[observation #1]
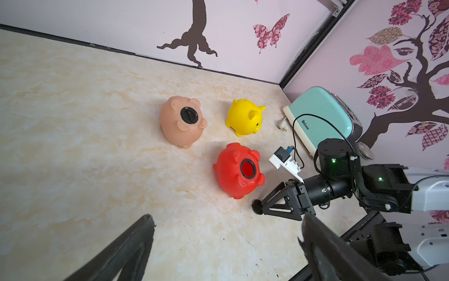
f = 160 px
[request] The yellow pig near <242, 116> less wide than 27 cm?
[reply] yes
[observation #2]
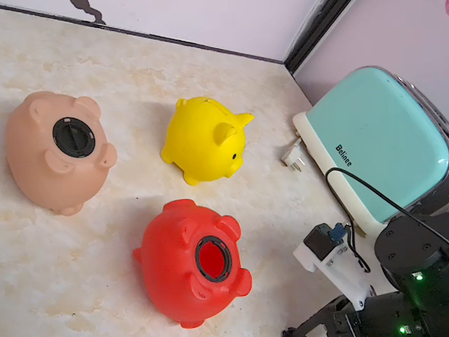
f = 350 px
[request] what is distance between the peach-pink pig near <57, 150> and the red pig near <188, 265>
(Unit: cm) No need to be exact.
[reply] about 16 cm
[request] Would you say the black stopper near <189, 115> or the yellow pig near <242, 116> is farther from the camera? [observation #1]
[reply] the yellow pig
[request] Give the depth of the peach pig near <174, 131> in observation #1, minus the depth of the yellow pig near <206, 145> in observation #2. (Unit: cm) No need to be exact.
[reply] -11 cm
